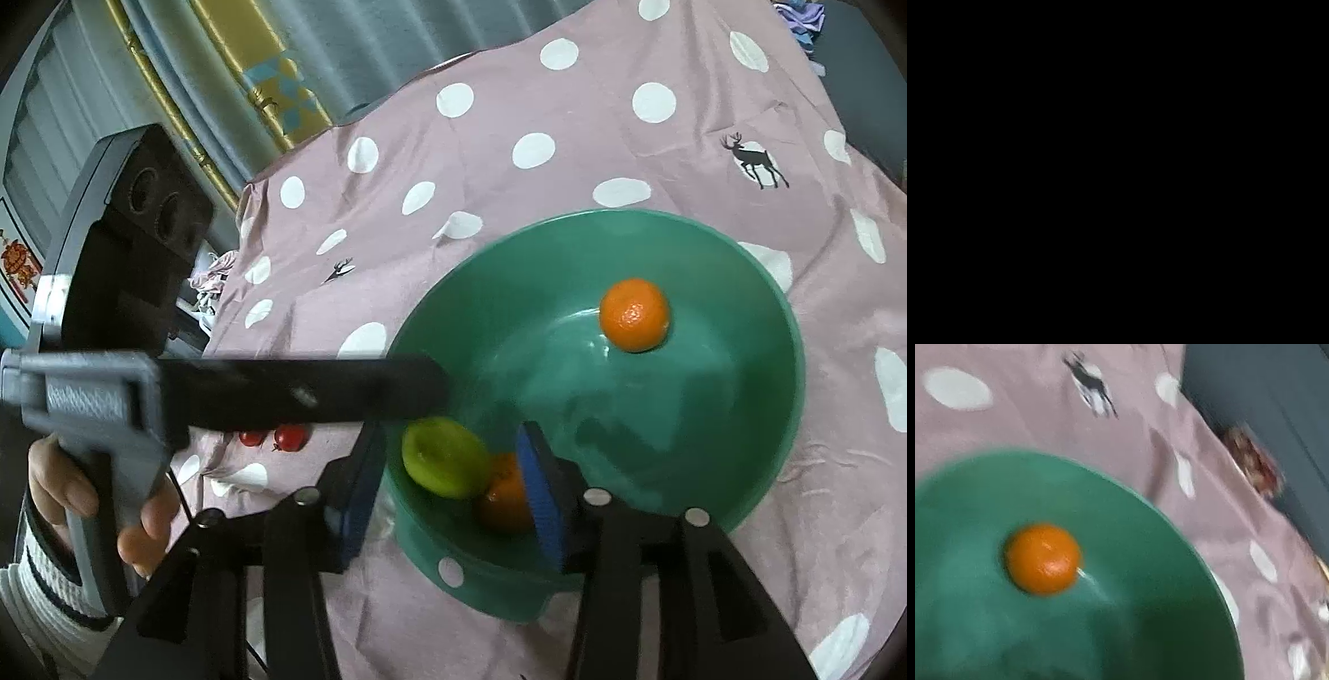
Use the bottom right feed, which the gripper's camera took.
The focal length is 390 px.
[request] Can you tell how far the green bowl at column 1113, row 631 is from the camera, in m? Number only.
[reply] 0.267
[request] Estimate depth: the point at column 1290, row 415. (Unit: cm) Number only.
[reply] 66.3
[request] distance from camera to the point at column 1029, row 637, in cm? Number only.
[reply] 22.7
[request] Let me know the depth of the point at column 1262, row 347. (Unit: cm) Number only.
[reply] 69.0
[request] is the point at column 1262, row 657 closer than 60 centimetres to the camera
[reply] Yep
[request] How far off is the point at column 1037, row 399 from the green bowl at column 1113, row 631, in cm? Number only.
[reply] 26.7
